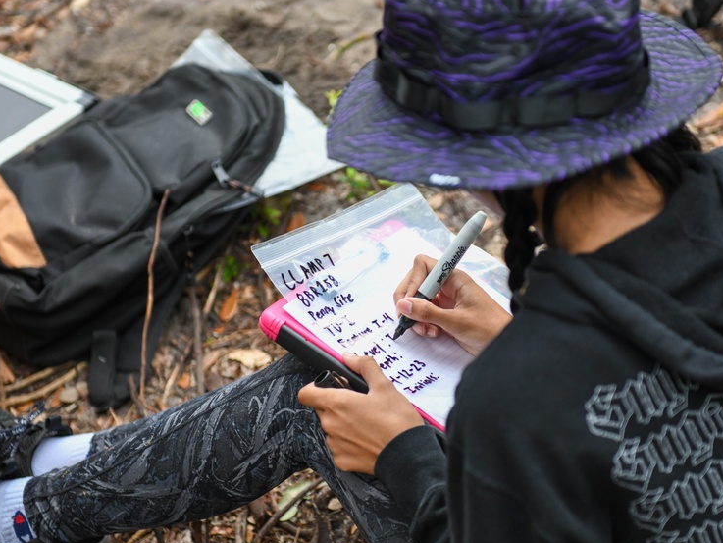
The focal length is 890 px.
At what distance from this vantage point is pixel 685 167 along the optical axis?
1.24 meters

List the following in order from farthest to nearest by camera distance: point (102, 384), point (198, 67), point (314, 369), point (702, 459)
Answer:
1. point (198, 67)
2. point (102, 384)
3. point (314, 369)
4. point (702, 459)

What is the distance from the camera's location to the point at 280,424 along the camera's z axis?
1.76m

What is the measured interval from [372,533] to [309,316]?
0.42m

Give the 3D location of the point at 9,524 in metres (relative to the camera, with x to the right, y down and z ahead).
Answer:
(-0.84, 0.61, 2.15)

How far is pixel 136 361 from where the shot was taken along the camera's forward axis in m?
2.77

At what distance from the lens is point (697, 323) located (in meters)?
1.09

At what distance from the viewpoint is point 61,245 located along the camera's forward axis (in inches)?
108

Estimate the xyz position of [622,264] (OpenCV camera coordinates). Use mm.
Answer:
(331, -9, 1121)

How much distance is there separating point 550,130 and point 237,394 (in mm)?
963

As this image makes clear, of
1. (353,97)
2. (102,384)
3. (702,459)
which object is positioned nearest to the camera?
(702,459)

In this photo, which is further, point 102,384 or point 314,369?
point 102,384

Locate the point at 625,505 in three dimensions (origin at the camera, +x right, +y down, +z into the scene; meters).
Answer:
(0.33, 0.29, 1.11)

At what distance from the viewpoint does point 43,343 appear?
2.74 meters

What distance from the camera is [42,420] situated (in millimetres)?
2425

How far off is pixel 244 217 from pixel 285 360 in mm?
1351

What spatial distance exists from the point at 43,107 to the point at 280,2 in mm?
1180

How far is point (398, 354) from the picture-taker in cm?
173

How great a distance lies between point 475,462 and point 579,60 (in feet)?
1.69

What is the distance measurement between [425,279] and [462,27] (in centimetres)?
73

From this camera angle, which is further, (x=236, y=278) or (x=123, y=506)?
(x=236, y=278)

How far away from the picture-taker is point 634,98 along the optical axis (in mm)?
1167
